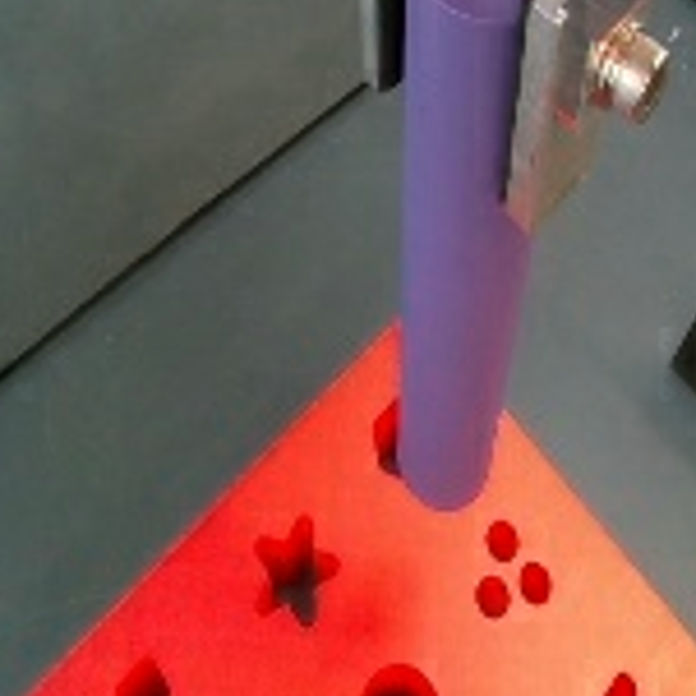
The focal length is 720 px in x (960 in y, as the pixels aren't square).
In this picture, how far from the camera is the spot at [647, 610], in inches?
Approximately 12.4 inches.

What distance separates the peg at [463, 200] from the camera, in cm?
Approximately 15.3 centimetres.

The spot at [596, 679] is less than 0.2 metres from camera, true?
No.

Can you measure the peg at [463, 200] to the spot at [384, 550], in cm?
Approximately 19.7 centimetres.

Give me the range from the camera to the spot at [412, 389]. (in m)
Approximately 0.217 metres.

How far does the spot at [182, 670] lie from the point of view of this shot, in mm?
Approximately 311 millimetres.

